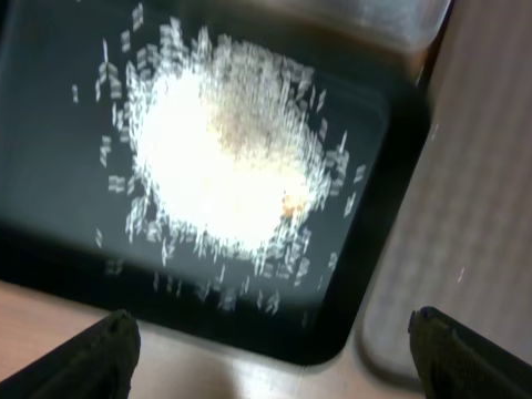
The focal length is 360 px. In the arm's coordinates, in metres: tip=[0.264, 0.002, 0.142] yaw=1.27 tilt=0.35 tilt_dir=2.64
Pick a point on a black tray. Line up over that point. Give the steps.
Black tray: at (3, 44)
Spot straight below the gripper: (253, 225)
Gap right in the picture ≈ -0.156 m
Gap up in the picture ≈ 0.114 m
Picture right, in the arm's axes = (cos(yaw), sin(yaw)) = (cos(1.27), sin(1.27)) = (0.296, 0.955)
Picture up, in the arm's axes = (-sin(yaw), cos(yaw)) = (-0.955, 0.296)
Move = gap right · picture right + gap up · picture up = -0.156 · (0.296, 0.955) + 0.114 · (-0.955, 0.296) = (-0.155, -0.115) m
Target = tip + move = (0.264, 0.002) + (-0.155, -0.115) = (0.109, -0.113) m
Length of the move = √((-0.155)² + (-0.115)²) = 0.193 m
Lined up already (within 0.02 m)? 0.193 ≥ 0.02, so no
